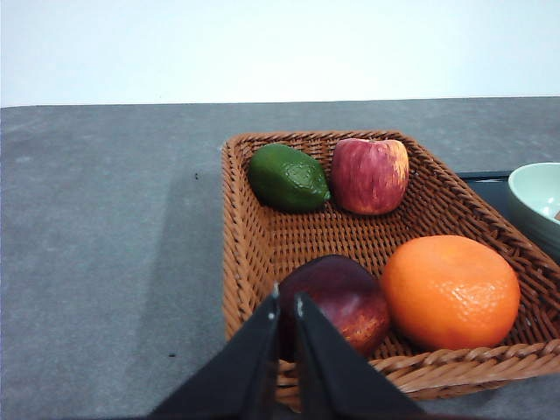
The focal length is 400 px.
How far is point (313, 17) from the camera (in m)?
0.66
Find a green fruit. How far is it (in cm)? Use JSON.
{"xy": [286, 178], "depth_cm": 35.2}
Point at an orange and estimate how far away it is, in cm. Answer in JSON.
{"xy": [450, 288], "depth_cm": 21.5}
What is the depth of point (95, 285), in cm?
30.5
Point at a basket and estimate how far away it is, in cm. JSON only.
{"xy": [267, 241], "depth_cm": 33.4}
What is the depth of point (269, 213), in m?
0.38
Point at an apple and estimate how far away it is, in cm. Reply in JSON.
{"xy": [368, 170], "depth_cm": 33.8}
